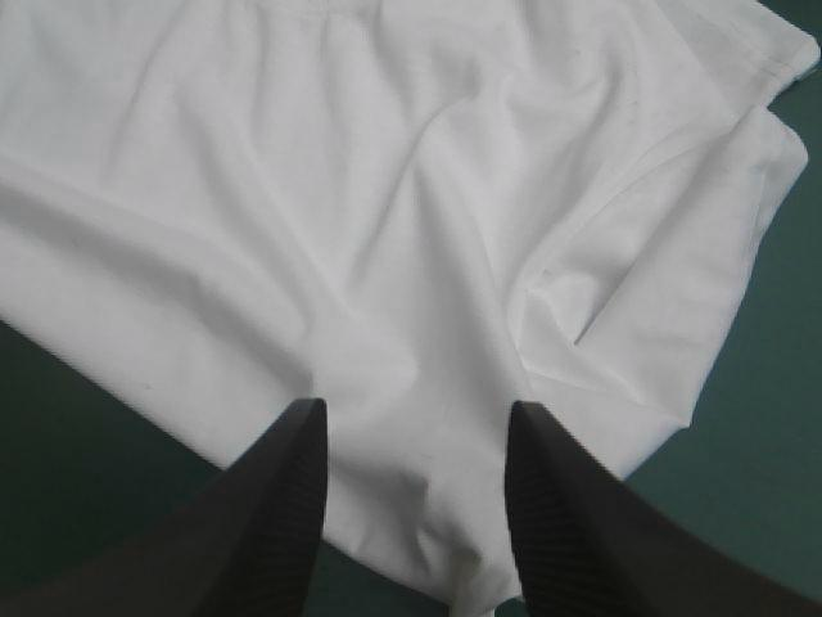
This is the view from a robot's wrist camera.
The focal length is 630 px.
How far must the end effector move forward until its tips are level with the T-shirt seen at [425, 193] (millimeters)? About 181 mm, forward only.
What's the left-right separation from the fingertips to the T-shirt seen at [425, 193] (millimeters)? It's 5 mm to the right.
Where does the T-shirt seen at [425, 193] lie vertically with respect to the gripper's line of approach, according to the wrist camera (millimeters)? The T-shirt seen at [425, 193] is 8 mm up.
